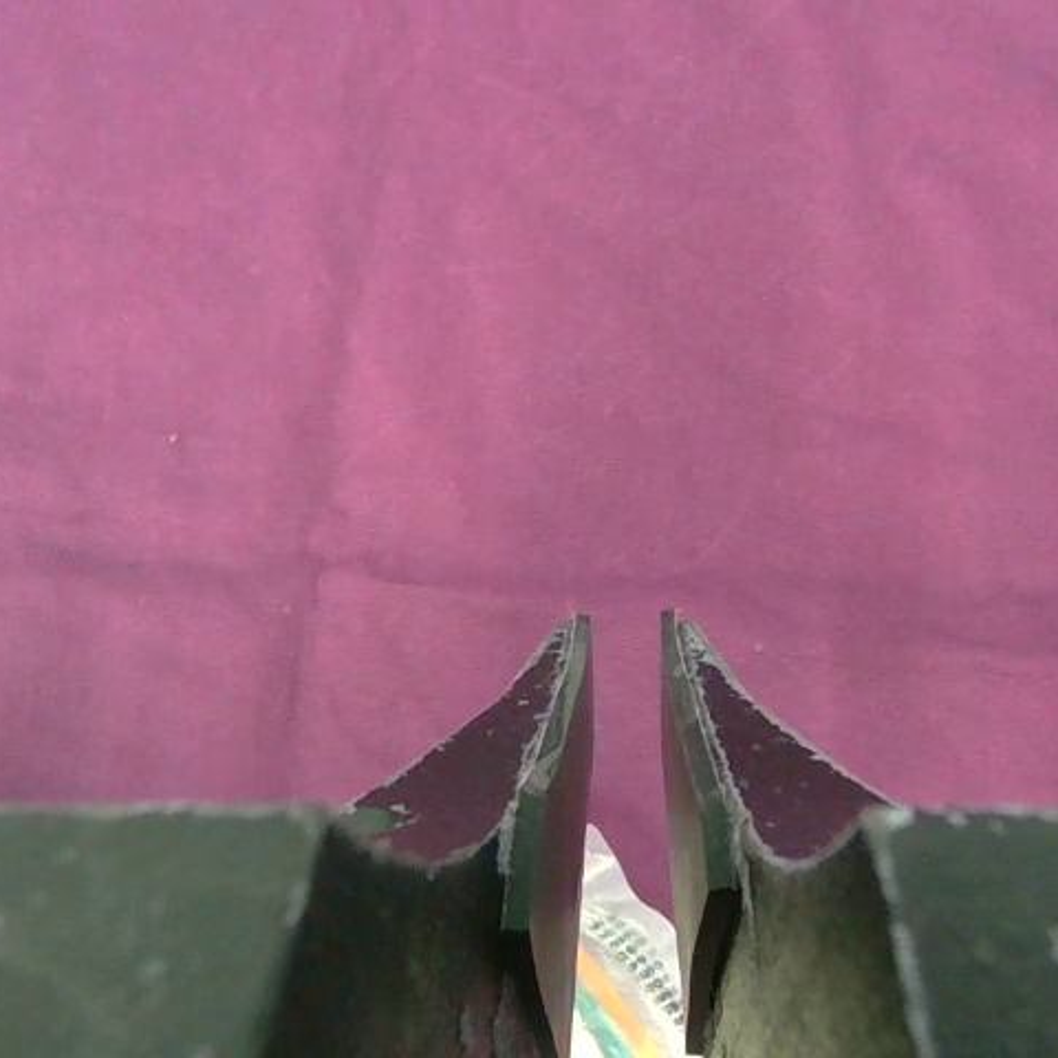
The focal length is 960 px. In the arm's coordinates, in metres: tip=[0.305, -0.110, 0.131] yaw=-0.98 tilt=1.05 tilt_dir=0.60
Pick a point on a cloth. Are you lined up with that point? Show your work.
Cloth: pixel (311, 336)
Spot straight below the gripper: (634, 662)
Error right in the picture ≈ -0.096 m
Error up in the picture ≈ 0.097 m
Picture right, in the arm's axes = (cos(yaw), sin(yaw)) = (cos(-0.98), sin(-0.98)) = (0.557, -0.830)
Picture up, in the arm's axes = (-sin(yaw), cos(yaw)) = (0.830, 0.557)
Move = error right × picture right + error up × picture up = -0.096 × (0.557, -0.830) + 0.097 × (0.830, 0.557) = (0.027, 0.134) m
Goal = tip + move = (0.305, -0.110) + (0.027, 0.134) = (0.332, 0.024) m
Distance to move = √(0.027² + 0.134²) = 0.137 m
Lined up (within 0.02 m)? 0.137 ≥ 0.02, so no
